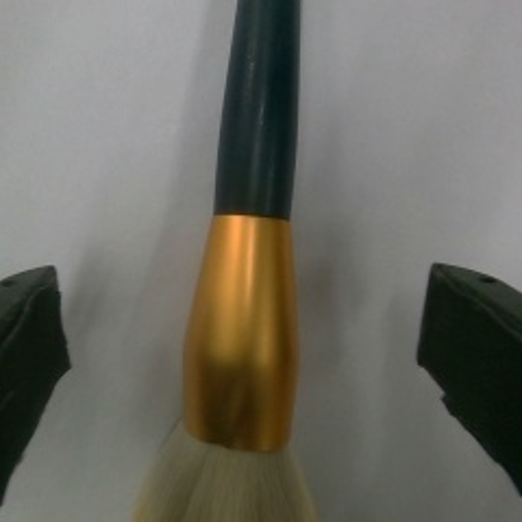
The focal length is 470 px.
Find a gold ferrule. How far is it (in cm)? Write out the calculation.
Location: (242, 331)
Opposite edges: (240, 216), (240, 449)
Size in pixels = 449 - 216 = 233 px
Real size ≈ 4.6 cm
Distance from the camera = focal length × real size / size in pixels = 470 × 4.6 / 233 = 9.3 cm
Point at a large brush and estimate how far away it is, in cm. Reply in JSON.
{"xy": [225, 475], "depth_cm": 9.0}
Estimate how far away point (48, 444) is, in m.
0.119
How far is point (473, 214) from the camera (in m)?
0.118
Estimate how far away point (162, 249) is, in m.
0.116
